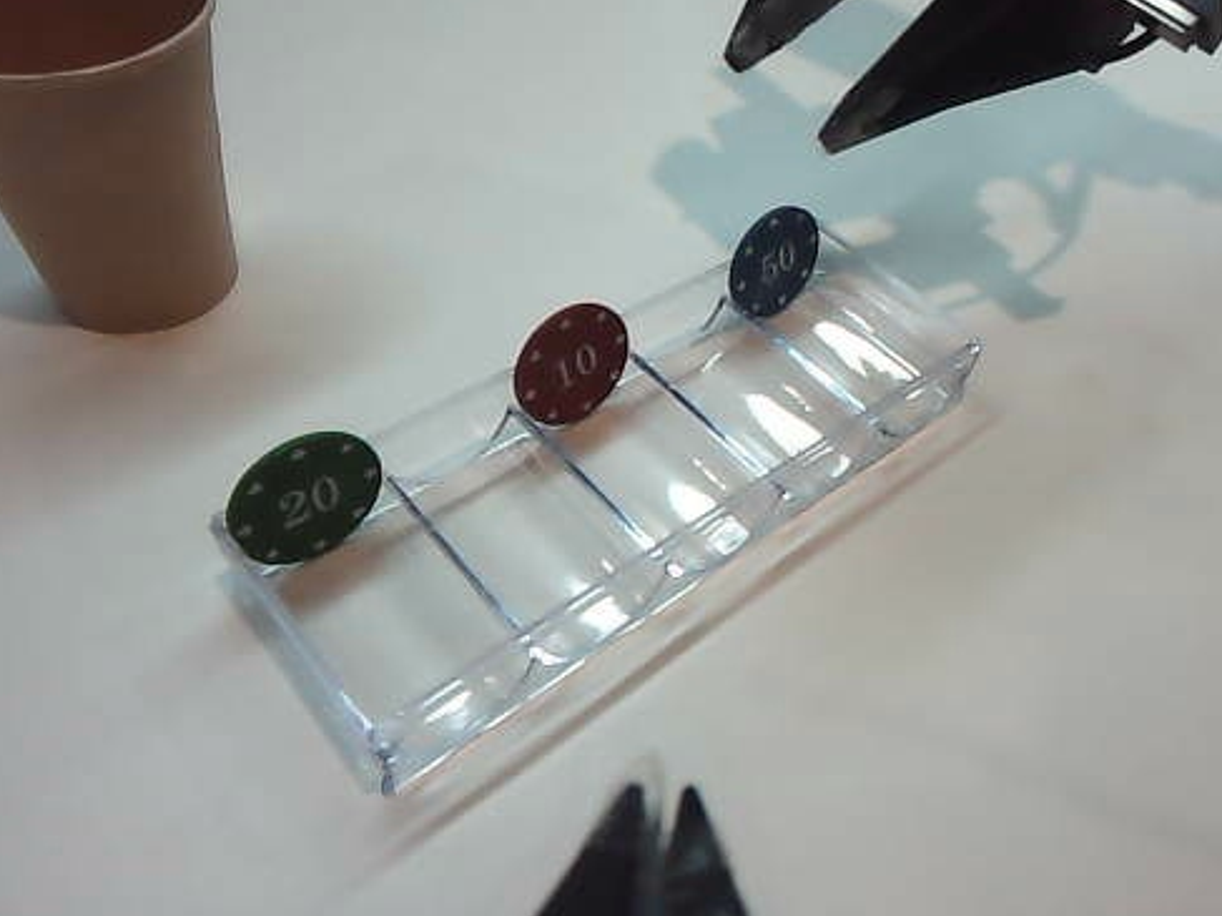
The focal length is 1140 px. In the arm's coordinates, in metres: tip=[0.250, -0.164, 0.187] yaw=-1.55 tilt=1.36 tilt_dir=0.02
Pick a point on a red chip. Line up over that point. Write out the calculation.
Red chip: at (575, 355)
Spot straight below the gripper: below the picture
Offset right in the picture ≈ -0.044 m
Offset up in the picture ≈ 0.196 m
Picture right, in the arm's axes = (cos(yaw), sin(yaw)) = (cos(-1.55), sin(-1.55)) = (0.021, -1.000)
Picture up, in the arm's axes = (-sin(yaw), cos(yaw)) = (1.000, 0.021)
Move = offset right * picture right + offset up * picture up = -0.044 * (0.021, -1.000) + 0.196 * (1.000, 0.021) = (0.195, 0.048) m
New position = tip + move = (0.250, -0.164) + (0.195, 0.048) = (0.445, -0.116) m
Length of the move = sqrt(0.195^2 + 0.048^2) = 0.201 m
Lined up to begin with (within 0.02 m)? 0.201 >= 0.02, so no
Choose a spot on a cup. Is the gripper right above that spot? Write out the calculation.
Cup: at (79, 91)
Spot straight below the gripper: below the picture
Offset right in the picture ≈ -0.160 m
Offset up in the picture ≈ 0.206 m
Picture right, in the arm's axes = (cos(yaw), sin(yaw)) = (cos(-1.55), sin(-1.55)) = (0.021, -1.000)
Picture up, in the arm's axes = (-sin(yaw), cos(yaw)) = (1.000, 0.021)
Move = offset right * picture right + offset up * picture up = -0.160 * (0.021, -1.000) + 0.206 * (1.000, 0.021) = (0.203, 0.164) m
New position = tip + move = (0.250, -0.164) + (0.203, 0.164) = (0.453, 0.000) m
Length of the move = sqrt(0.203^2 + 0.164^2) = 0.261 m
Lined up (within 0.02 m)? 0.261 >= 0.02, so no
